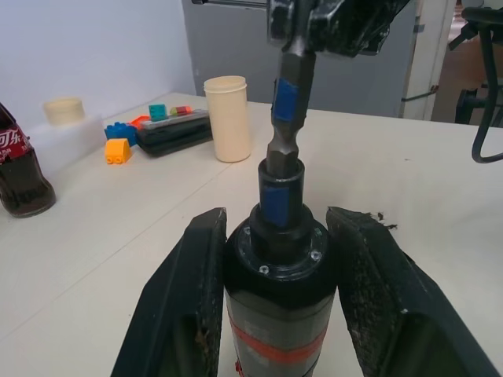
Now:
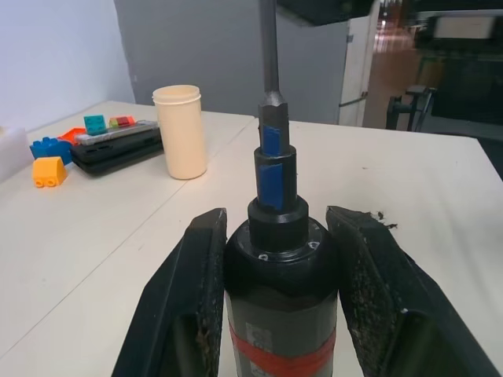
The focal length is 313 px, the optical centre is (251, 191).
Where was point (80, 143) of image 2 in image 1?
[143, 127]
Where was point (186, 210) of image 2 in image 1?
[225, 189]
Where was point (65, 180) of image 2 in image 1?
[130, 158]
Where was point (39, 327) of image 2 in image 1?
[97, 270]
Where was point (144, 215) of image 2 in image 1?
[189, 191]
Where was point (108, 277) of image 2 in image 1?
[153, 238]
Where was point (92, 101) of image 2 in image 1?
[159, 93]
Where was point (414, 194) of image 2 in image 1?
[456, 187]
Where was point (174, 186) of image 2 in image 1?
[219, 168]
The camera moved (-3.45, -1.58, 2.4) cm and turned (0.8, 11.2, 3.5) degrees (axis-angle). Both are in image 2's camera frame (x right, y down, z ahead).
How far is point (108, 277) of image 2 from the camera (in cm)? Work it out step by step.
Same point in image 1: (153, 238)
Lens distortion: small
Without the rotation = (153, 238) rotated by (-0.8, -11.2, -3.5) degrees = (84, 255)
Disparity in x = 84 - 108 = -24 px
Pixels from centre = 84 - 251 = -167 px
Depth = (focal length · move right - pixels from centre · move ahead) / disparity = (313 · (-3.45) - (-167) · 2.4) / (-24) = (-1079.85 - (-400.8)) / (-24) = -679.05 / (-24) = 28.3 cm
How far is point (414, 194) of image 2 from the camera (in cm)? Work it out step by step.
Same point in image 1: (456, 187)
Lens distortion: small
Without the rotation = (456, 187) rotated by (-0.8, -11.2, -3.5) degrees = (377, 182)
Disparity in x = 377 - 414 = -37 px
Pixels from centre = 377 - 251 = 126 px
Depth = (focal length · move right - pixels from centre · move ahead) / disparity = (313 · (-3.45) - 126 · 2.4) / (-37) = (-1079.85 - 302.4) / (-37) = -1382.25 / (-37) = 37.4 cm
